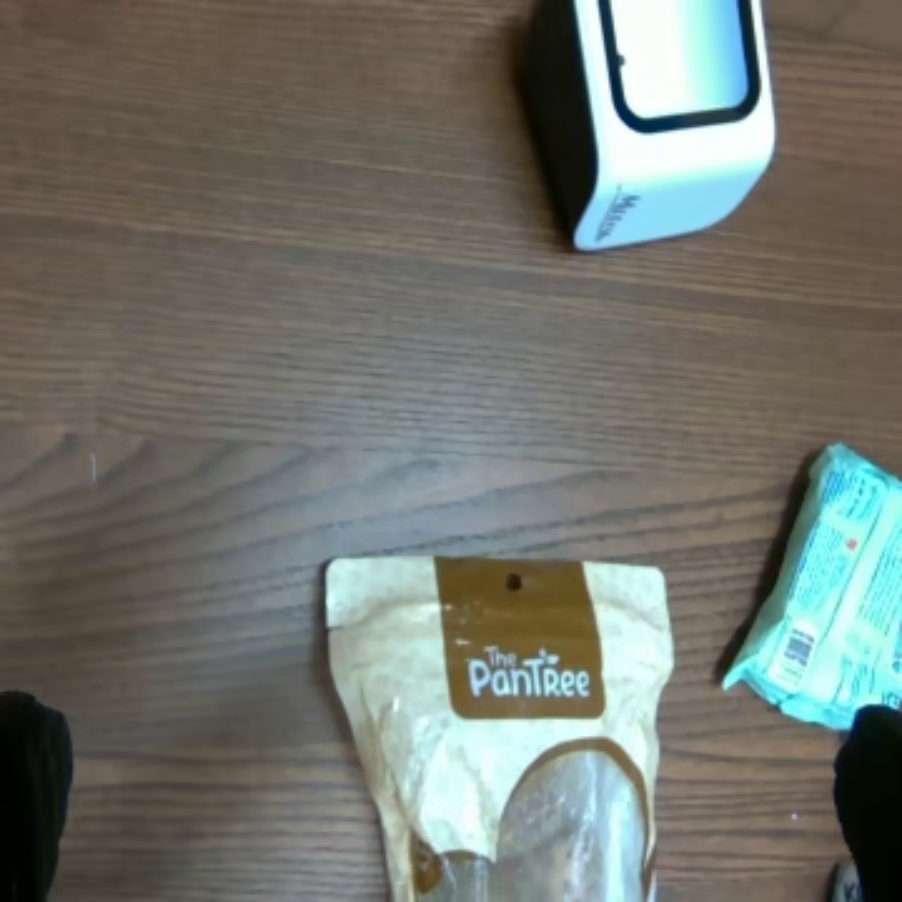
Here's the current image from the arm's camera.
> Estimate the camera-relative 3D coordinates of the tan snack pouch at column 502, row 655. Units: cm. Axes: x right, y up, z backward.
(2.2, -7.8, -31.5)
> position of the white barcode scanner wrt camera, x right, y up, z backward, units cm?
(8.2, 15.1, -33.2)
> Using the camera's axis convention (x right, y up, z backward), give the vector in cm that goes from the gripper's fingertips to the teal packet.
(17.1, -5.3, -26.4)
